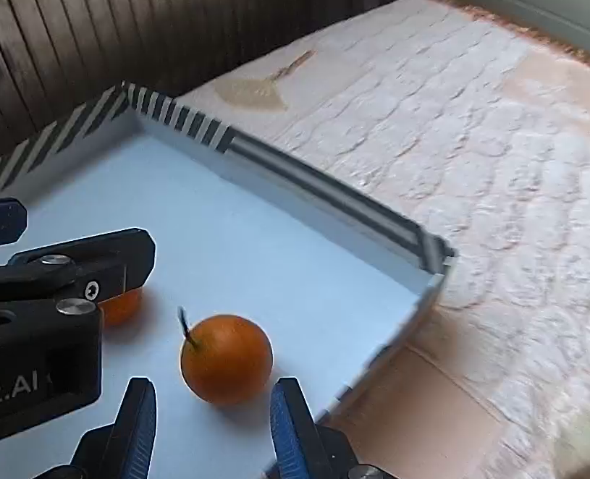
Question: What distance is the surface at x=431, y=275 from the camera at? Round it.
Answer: It's about 18 cm away.

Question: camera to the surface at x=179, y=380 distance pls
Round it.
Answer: Depth: 17 cm.

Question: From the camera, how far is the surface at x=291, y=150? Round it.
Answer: The depth is 27 cm.

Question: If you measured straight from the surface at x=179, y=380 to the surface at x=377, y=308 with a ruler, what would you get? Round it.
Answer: They're about 9 cm apart.

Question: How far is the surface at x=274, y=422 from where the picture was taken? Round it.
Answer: It's roughly 11 cm from the lens.

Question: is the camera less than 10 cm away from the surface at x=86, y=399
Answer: Yes.

